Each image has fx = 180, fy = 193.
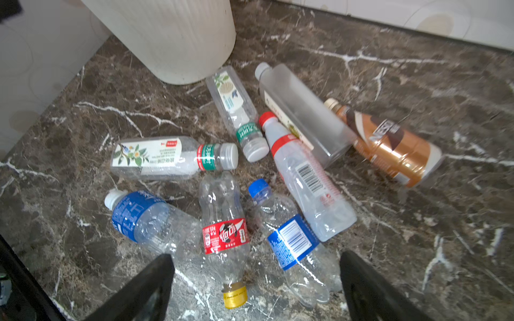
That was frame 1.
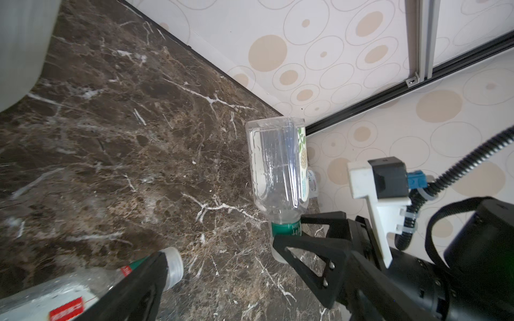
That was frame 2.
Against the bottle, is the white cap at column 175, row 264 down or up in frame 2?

down

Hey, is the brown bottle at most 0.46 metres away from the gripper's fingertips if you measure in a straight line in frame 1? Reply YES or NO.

YES

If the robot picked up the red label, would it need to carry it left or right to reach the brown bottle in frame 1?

right

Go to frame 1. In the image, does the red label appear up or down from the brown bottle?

down

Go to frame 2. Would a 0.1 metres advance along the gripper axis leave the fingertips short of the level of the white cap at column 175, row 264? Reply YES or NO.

NO

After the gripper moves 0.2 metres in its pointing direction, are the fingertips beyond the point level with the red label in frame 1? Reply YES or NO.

YES

